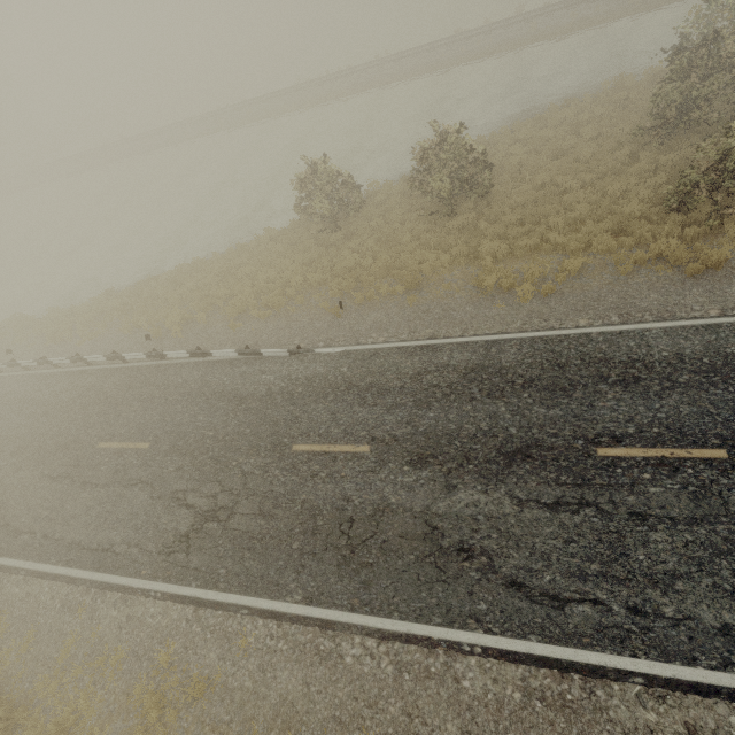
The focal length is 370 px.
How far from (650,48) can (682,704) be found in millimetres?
29638

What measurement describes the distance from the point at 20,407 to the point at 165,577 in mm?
11789

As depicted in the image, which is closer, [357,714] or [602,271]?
[357,714]

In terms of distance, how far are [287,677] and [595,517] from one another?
269 inches

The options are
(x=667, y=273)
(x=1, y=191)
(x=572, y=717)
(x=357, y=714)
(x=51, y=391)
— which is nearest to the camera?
(x=572, y=717)

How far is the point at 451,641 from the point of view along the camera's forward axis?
22.2 feet

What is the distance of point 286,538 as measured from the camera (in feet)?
28.6

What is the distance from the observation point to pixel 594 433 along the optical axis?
322 inches

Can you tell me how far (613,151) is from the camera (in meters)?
15.1

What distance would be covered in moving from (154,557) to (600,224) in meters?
16.8

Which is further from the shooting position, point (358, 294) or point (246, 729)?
point (358, 294)

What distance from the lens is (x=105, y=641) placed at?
867 cm

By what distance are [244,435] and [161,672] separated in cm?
550

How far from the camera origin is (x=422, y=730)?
627 cm

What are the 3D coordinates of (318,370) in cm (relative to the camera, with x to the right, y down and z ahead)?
(-157, 9, 1181)

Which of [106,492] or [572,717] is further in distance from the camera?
[106,492]

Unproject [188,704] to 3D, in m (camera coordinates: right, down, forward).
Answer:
(-3.61, 6.82, 7.44)

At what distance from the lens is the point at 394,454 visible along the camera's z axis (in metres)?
9.21

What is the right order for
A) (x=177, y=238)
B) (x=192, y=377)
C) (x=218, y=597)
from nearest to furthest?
(x=218, y=597)
(x=192, y=377)
(x=177, y=238)
